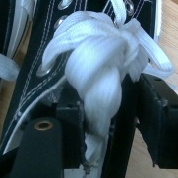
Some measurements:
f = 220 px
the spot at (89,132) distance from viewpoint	8.4 centimeters
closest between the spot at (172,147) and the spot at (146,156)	The spot at (172,147)
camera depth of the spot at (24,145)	6.3 centimeters
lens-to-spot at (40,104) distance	8.3 centimeters
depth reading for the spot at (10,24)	13.5 centimeters
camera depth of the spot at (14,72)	12.5 centimeters
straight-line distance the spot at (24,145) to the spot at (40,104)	2.2 centimeters
